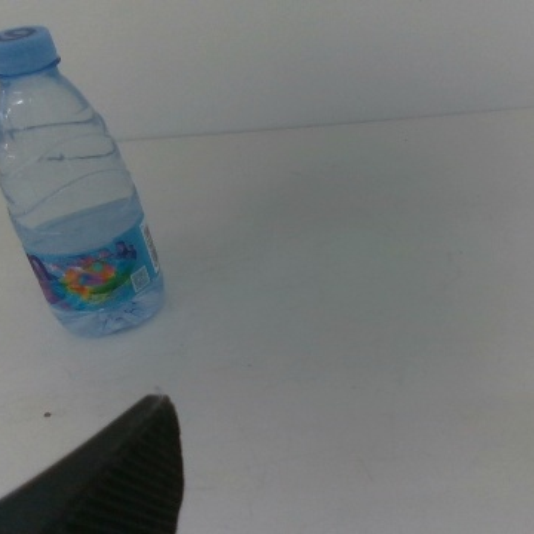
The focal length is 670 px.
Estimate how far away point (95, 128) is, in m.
0.339
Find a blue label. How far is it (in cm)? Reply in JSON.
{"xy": [89, 281], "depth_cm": 35.6}
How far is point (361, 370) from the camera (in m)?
0.346
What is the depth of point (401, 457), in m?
0.297
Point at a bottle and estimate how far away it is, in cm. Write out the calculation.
Pixel: (76, 214)
Edges: (7, 29), (120, 329)
Span in the image = √((120 - 7)² + (329 - 29)²) = 321 px
Actual span ≈ 16.2 cm
Distance from the camera = focal length × actual span / span in the image = 670 × 16.2 / 321 = 33.8 cm
